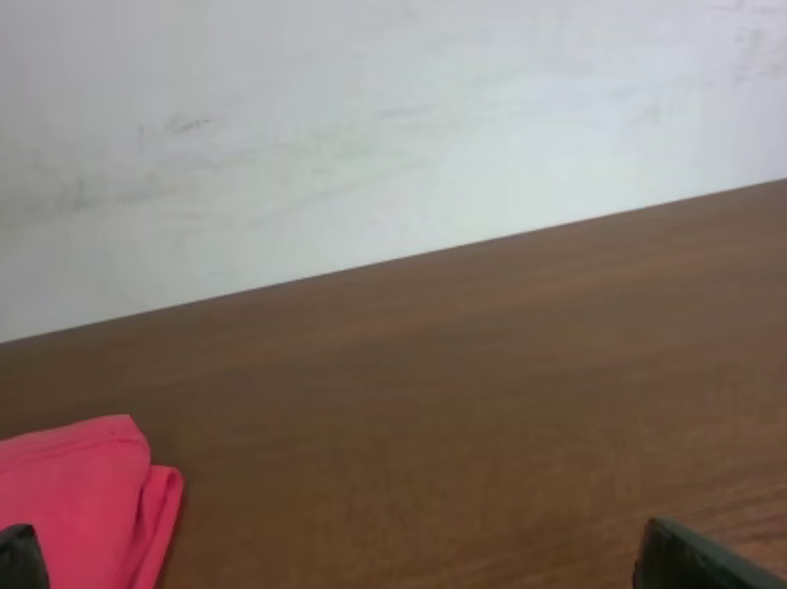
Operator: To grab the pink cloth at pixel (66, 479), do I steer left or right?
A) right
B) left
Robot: B) left
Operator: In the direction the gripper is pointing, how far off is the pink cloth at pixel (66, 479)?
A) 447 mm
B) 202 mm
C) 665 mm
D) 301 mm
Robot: B) 202 mm
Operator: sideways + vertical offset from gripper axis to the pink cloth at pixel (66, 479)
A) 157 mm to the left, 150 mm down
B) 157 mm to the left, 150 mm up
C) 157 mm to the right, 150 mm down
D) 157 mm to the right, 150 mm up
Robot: A) 157 mm to the left, 150 mm down
